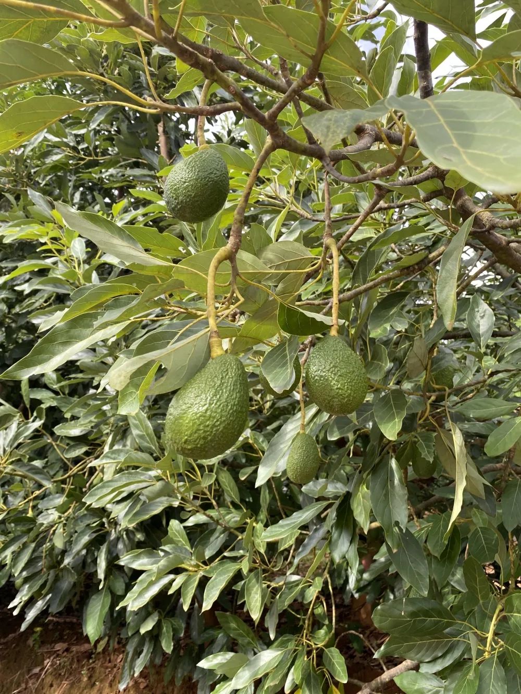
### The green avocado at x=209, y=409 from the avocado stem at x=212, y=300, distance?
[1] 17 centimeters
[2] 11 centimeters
2

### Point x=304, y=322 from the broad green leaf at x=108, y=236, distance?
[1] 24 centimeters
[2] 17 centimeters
1

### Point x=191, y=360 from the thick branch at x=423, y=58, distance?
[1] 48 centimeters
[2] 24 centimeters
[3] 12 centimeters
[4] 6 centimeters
1

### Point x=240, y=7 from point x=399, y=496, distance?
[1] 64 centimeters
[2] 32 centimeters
1

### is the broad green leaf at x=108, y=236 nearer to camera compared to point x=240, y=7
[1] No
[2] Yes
1

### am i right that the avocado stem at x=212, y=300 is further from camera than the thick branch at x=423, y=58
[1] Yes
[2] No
2

